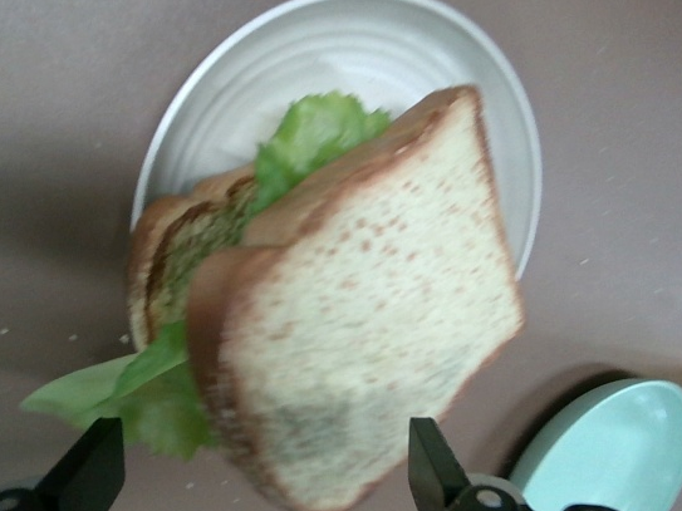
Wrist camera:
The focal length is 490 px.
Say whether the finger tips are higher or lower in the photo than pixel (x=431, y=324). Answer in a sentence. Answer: In the photo, the finger tips appear lower than pixel (x=431, y=324).
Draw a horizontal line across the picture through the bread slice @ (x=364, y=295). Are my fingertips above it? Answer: No.
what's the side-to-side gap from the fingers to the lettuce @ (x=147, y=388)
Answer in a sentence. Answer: The left/right displacement of the lettuce @ (x=147, y=388) relative to the tool tip is 3.6 cm left.
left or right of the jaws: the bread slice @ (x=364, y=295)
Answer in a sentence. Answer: The side of the gripper that the bread slice @ (x=364, y=295) is on is the right.
